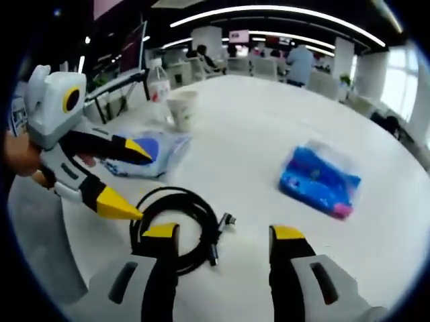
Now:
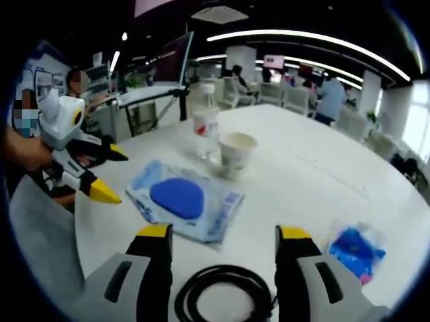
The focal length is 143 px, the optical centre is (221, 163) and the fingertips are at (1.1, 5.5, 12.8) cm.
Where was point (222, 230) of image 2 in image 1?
[168, 164]
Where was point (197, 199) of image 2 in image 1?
[153, 149]
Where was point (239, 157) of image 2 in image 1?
[183, 107]
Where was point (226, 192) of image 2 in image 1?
[175, 138]
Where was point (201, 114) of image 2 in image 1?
[153, 84]
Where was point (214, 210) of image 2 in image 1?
[165, 153]
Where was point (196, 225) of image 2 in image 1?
[150, 166]
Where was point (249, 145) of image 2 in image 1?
[191, 96]
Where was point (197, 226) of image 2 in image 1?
[151, 167]
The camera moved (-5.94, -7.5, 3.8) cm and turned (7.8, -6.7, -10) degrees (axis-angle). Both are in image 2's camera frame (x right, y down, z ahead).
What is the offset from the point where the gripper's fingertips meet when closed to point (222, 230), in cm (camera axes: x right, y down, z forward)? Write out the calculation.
Match in image 1: (168, 164)
Lens distortion: too large to triangulate
Depth by eye ≈ 17.8 cm
Right of the camera ≈ 0.2 cm
Down from the camera ≈ 9.2 cm
From the fingertips = (right, down, depth) - fingertips = (0.2, 9.2, 17.8) - (1.1, 5.5, 12.8) = (-0.9, 3.7, 5.0) cm
Between the fingers? no
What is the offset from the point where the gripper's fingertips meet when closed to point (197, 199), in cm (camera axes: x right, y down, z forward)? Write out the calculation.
Match in image 1: (153, 149)
Lens distortion: too large to triangulate
Depth by eye ≈ 23.5 cm
Right of the camera ≈ -3.9 cm
Down from the camera ≈ 6.2 cm
From the fingertips = (right, down, depth) - fingertips = (-3.9, 6.2, 23.5) - (1.1, 5.5, 12.8) = (-5.0, 0.7, 10.7) cm
Between the fingers? no
